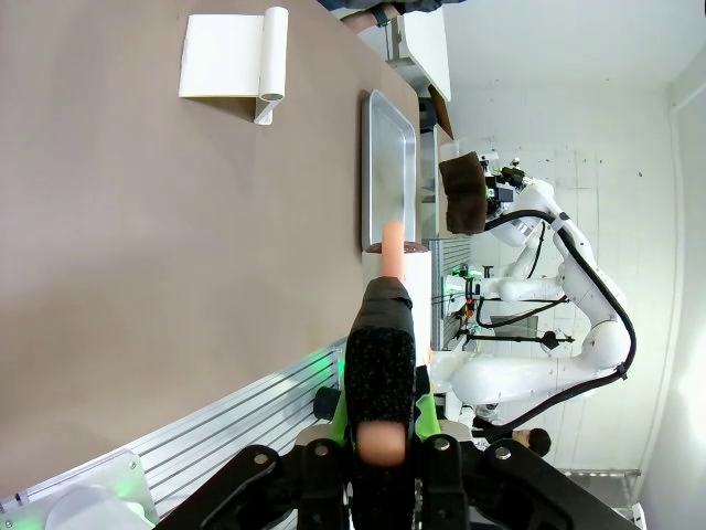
[request] If the camera pans right, does the brown cloth at (x=461, y=173) leave the frame earlier or later than whatever is at the centre right now?
[reply] later
[request] After a quarter turn to the right, which edge would the brown cloth at (x=461, y=173) be closer to, the top or bottom?
[reply] bottom
